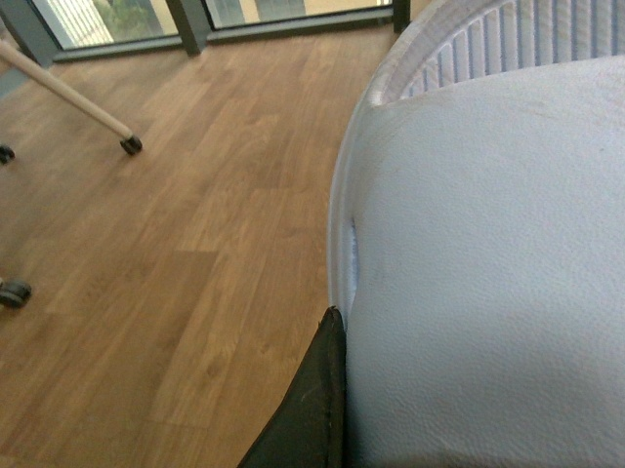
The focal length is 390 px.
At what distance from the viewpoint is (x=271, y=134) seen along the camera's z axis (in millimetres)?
1035

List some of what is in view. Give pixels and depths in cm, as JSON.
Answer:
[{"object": "floor", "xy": [177, 274], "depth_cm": 74.9}]

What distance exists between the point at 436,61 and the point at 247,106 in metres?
1.144

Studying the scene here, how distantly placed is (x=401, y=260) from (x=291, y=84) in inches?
49.48

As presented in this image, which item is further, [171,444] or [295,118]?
[295,118]

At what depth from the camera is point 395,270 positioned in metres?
0.075

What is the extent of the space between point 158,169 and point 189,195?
0.180 meters

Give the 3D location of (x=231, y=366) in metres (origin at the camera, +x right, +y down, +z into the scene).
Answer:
(-0.123, 0.195, 0.598)

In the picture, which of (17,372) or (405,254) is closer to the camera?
(405,254)

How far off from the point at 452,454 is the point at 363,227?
0.148 ft

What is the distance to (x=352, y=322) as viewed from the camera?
0.257 feet

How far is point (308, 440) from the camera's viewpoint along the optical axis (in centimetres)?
6.2

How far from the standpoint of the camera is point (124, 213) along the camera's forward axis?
3.047ft

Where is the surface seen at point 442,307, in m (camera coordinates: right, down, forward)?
(0.023, 0.012, 0.068)

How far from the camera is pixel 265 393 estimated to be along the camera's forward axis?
54.9cm

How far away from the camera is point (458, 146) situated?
81 millimetres

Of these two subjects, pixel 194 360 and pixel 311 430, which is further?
pixel 194 360

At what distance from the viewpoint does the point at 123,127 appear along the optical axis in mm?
1070
